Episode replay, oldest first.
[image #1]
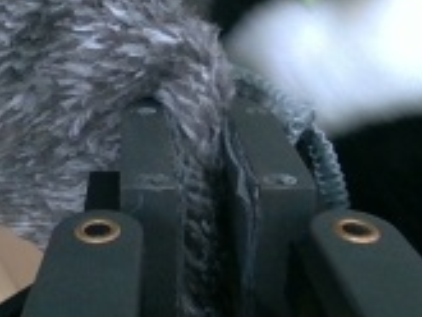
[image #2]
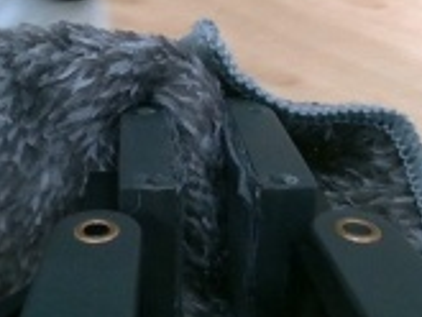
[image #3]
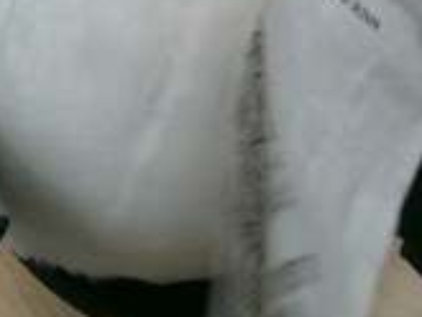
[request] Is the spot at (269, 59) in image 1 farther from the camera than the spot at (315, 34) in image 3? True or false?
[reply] true
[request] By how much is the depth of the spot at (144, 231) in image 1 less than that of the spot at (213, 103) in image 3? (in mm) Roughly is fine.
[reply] 20 mm
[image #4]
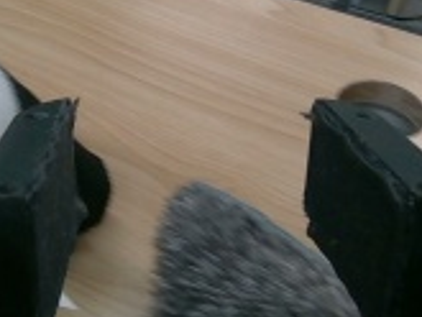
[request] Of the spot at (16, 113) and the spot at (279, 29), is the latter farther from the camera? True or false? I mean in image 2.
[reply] true
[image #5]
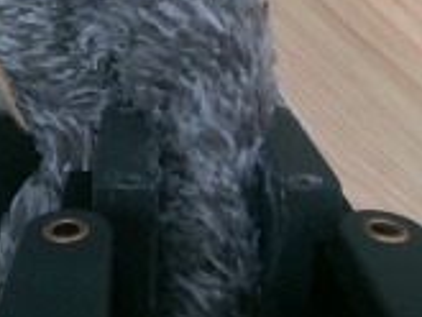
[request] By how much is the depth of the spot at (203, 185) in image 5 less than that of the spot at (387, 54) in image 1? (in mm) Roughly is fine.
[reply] 29 mm
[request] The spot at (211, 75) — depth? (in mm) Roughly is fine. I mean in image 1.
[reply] 99 mm
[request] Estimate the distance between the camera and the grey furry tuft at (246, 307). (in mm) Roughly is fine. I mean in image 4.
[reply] 156 mm
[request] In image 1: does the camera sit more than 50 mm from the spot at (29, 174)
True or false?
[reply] true
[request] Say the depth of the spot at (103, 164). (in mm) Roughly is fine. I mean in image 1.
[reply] 103 mm
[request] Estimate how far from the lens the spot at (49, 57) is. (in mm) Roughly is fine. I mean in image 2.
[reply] 100 mm
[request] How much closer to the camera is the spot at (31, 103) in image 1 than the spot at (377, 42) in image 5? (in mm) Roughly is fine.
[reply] 117 mm
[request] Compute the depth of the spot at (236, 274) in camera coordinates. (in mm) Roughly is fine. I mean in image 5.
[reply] 86 mm
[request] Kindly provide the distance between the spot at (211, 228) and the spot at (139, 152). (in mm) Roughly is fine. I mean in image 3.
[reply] 21 mm
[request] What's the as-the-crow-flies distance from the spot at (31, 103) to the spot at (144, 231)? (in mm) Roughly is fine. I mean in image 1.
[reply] 39 mm
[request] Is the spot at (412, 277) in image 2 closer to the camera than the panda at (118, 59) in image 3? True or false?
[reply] true
